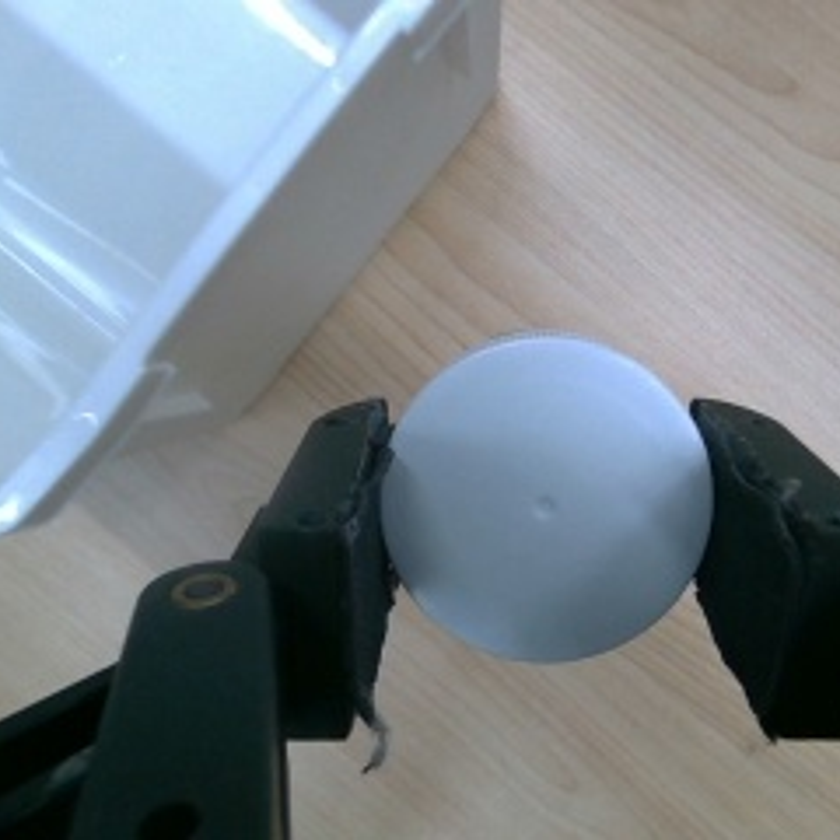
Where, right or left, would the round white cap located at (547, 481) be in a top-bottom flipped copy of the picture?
right
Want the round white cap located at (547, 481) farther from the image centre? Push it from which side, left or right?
left
